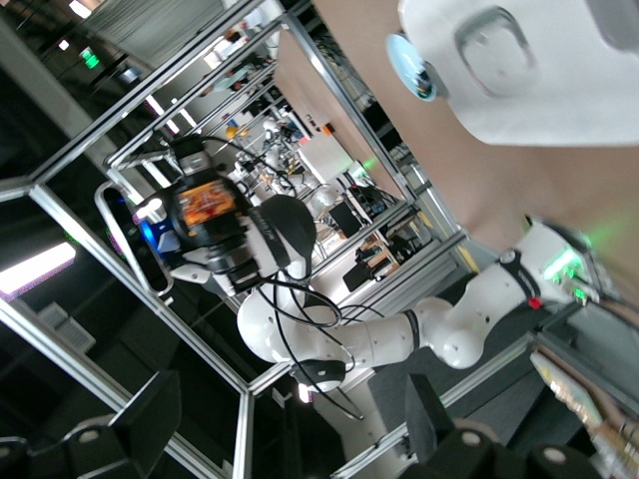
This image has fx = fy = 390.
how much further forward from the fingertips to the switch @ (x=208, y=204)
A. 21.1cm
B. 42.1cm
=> A. 21.1cm
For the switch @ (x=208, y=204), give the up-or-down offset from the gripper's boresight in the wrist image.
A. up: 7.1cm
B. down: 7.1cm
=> A. up: 7.1cm
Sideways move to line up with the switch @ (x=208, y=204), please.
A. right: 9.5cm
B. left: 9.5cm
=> B. left: 9.5cm
